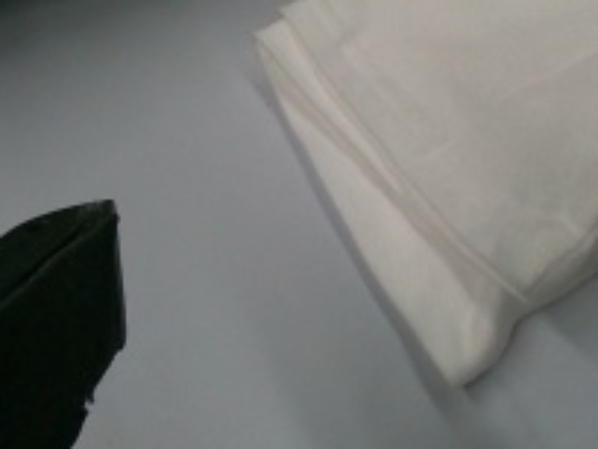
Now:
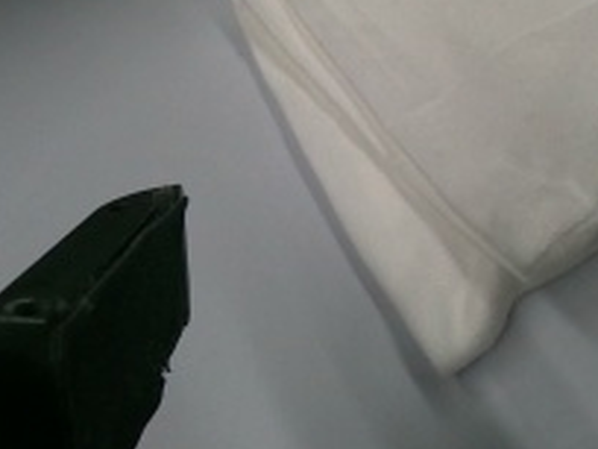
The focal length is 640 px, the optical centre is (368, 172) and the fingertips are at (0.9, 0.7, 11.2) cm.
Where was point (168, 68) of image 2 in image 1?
[202, 115]
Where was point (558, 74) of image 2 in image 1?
[551, 123]
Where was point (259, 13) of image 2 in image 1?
[286, 67]
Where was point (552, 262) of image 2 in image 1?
[548, 286]
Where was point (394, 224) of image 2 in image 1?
[409, 255]
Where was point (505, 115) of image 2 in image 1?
[506, 159]
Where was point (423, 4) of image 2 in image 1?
[433, 60]
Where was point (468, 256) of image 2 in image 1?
[475, 282]
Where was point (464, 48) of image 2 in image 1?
[469, 99]
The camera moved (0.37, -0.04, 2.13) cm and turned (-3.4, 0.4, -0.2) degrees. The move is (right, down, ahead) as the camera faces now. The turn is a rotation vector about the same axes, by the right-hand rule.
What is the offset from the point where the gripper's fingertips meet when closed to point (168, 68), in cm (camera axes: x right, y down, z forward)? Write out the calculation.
In image 1: (202, 115)
Lens distortion: small
Without the rotation = (202, 115) rotated by (3.4, -0.4, 0.2) degrees = (196, 76)
Parallax in x = 196 - 168 = 28 px
Pixels from centre = 196 - 368 = -172 px
Depth = (focal length * move right - pixels from centre * move ahead) / parallax = (640 * 0.37 - (-172) * 2.13) / 28 = (236.8 - (-366.36)) / 28 = 603.16 / 28 = 21.5 cm
Right of the camera = (x - centre x) * depth / focal length = (168 - 368) * 21.5 / 640 = -6.7 cm
Down from the camera = (y - centre y) * depth / focal length = (68 - 172) * 21.5 / 640 = -3.5 cm
From the fingertips = (right, down, depth) - fingertips = (-6.7, -3.5, 21.5) - (0.9, 0.7, 11.2) = (-7.6, -4.2, 10.3) cm
Between the fingers? no
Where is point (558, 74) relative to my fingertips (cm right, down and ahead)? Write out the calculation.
In image 1: (551, 123)
Lens distortion: small
Without the rotation = (551, 123) rotated by (3.4, -0.4, 0.2) degrees = (548, 85)
Parallax in y = 85 - 74 = 11 px
Pixels from centre = 85 - 172 = -87 px
Depth = (focal length * move down - pixels from centre * move ahead) / parallax = (640 * (-0.04) - (-87) * 2.13) / 11 = (-25.6 - (-185.31)) / 11 = 159.71 / 11 = 14.5 cm
Right of the camera = (x - centre x) * depth / focal length = (558 - 368) * 14.5 / 640 = 4.3 cm
Down from the camera = (y - centre y) * depth / focal length = (74 - 172) * 14.5 / 640 = -2.2 cm
From the fingertips = (right, down, depth) - fingertips = (4.3, -2.2, 14.5) - (0.9, 0.7, 11.2) = (3.4, -2.9, 3.3) cm
Between the fingers? no
